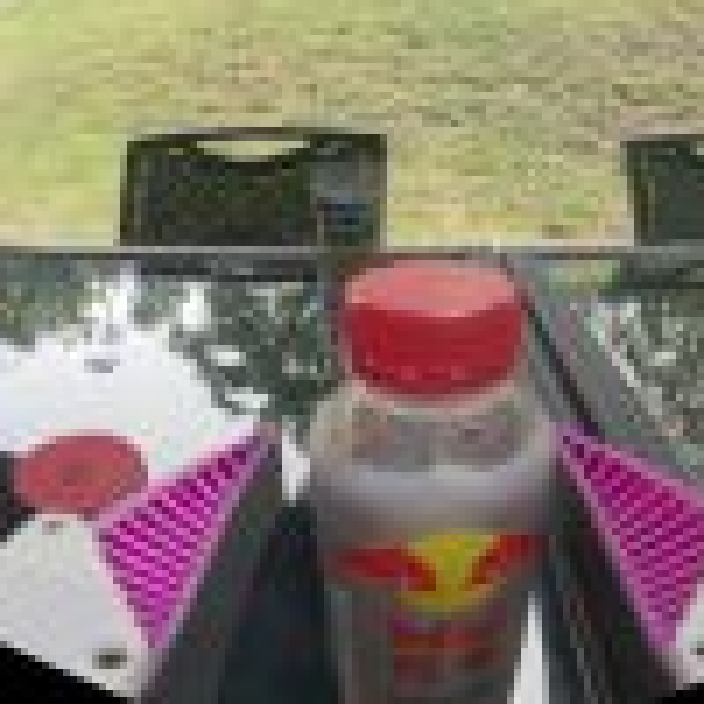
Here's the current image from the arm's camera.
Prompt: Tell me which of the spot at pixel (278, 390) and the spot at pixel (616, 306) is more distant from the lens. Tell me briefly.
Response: The spot at pixel (616, 306), by depth.

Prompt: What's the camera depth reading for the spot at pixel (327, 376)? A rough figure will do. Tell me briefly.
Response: Estimated at 49 cm.

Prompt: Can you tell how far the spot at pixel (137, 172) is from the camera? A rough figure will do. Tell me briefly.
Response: Approximately 104 cm.

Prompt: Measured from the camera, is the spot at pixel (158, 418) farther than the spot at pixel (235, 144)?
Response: No.

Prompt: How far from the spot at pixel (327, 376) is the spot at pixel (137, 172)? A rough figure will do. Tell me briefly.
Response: 74 cm or so.

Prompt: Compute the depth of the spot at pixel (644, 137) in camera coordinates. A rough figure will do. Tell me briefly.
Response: Depth: 87 cm.

